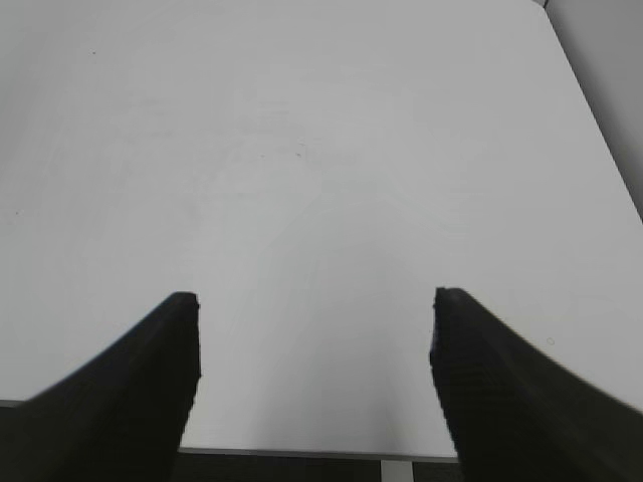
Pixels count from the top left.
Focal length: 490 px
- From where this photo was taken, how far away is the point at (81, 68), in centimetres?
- 49.0cm.
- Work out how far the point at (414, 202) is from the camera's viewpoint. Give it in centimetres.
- The camera is 43.2cm from the point at (414, 202).
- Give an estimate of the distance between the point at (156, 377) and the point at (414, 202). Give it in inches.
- Just about 14.2in.
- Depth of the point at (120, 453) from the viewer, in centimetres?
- The point at (120, 453) sits about 7.5cm away.
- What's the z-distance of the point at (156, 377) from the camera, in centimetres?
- Looks like 9.1cm.
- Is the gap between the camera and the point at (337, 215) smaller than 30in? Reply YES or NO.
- YES
